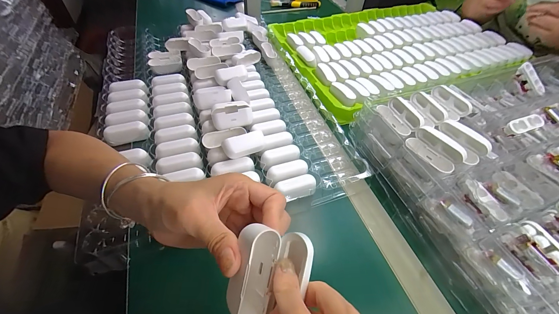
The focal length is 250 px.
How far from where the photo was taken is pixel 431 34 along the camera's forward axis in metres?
0.634

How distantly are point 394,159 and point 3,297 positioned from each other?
91.7 centimetres

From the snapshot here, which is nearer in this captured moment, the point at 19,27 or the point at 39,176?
the point at 39,176

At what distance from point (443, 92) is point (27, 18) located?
1169 millimetres

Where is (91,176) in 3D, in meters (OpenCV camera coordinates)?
(-0.199, 0.020, 0.260)

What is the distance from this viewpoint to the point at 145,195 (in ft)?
0.706

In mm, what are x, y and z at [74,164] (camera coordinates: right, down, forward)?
(-217, 8, 260)

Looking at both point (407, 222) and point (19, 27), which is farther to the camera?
point (19, 27)

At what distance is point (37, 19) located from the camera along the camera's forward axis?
0.819 metres

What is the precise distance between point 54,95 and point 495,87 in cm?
123.0

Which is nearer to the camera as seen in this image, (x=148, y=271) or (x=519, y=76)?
(x=148, y=271)

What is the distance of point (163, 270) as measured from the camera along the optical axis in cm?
29.7

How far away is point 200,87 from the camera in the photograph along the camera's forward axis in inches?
18.71

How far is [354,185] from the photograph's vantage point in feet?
1.236

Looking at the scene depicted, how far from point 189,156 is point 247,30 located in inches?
16.95

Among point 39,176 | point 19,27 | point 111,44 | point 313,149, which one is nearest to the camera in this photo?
point 39,176

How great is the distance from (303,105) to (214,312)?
1.223 ft

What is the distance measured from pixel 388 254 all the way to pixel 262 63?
1.495 ft

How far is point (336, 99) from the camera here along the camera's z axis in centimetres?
47.7

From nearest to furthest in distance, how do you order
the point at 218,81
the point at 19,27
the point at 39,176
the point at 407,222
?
the point at 39,176, the point at 407,222, the point at 218,81, the point at 19,27

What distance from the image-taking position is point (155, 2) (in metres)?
0.810

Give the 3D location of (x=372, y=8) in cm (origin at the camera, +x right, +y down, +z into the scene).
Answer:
(28.1, -45.2, 74.5)

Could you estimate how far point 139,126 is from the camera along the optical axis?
15.78 inches
